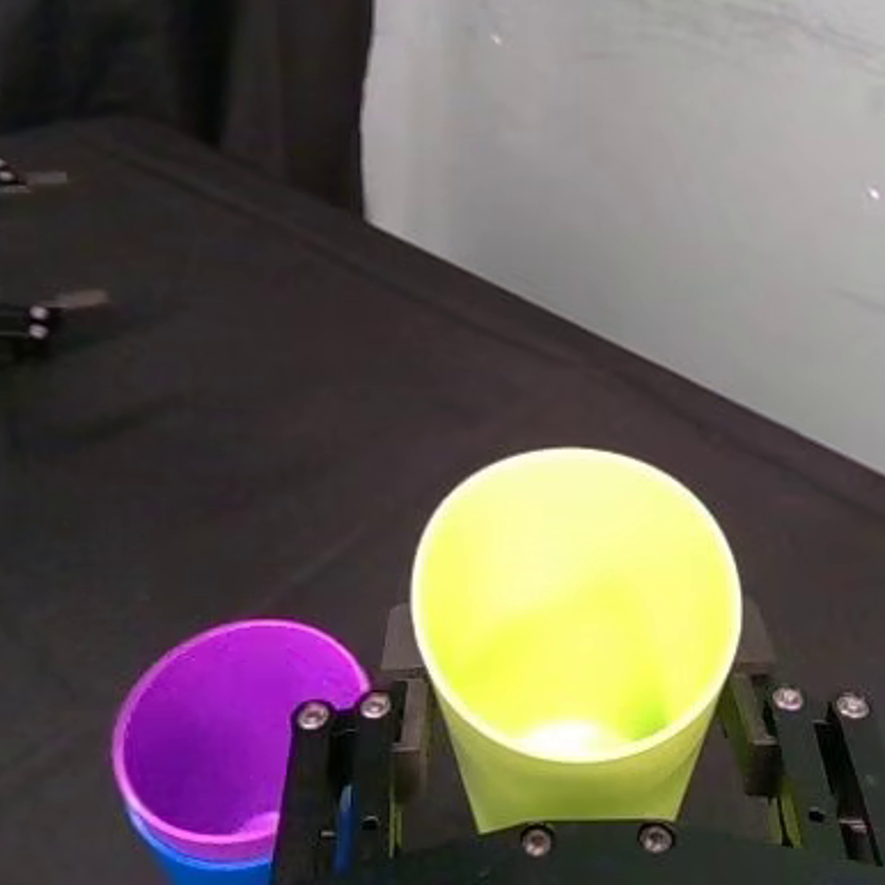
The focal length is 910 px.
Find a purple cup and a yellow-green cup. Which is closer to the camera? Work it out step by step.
Purple cup: pixel (202, 730), depth ≈ 25.8 cm
Yellow-green cup: pixel (576, 588), depth ≈ 18.5 cm
Comparison: 18.5 < 25.8
Closer: yellow-green cup
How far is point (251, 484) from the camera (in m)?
0.438
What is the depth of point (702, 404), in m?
0.511
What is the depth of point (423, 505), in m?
0.433
